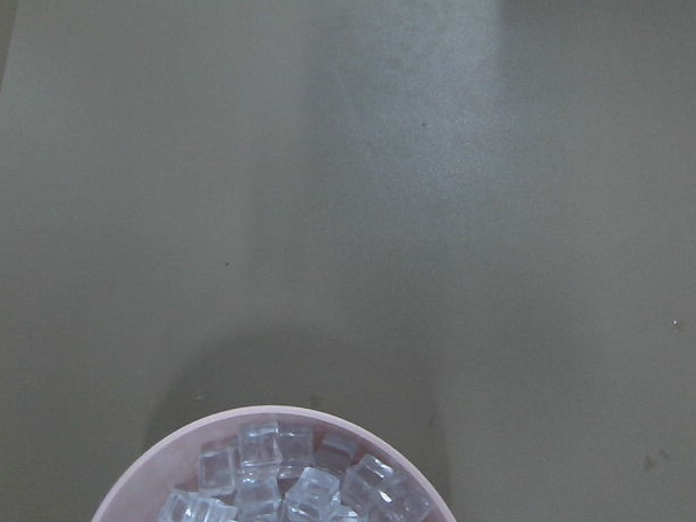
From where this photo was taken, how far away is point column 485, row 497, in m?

About 0.330 meters from the camera.

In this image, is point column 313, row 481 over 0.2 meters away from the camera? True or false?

true

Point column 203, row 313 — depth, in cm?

I'd say 37.5 centimeters.

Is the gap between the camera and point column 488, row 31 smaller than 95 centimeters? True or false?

true

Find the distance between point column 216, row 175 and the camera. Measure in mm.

395 millimeters or so.

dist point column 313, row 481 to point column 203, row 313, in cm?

I get 14.5 centimeters.

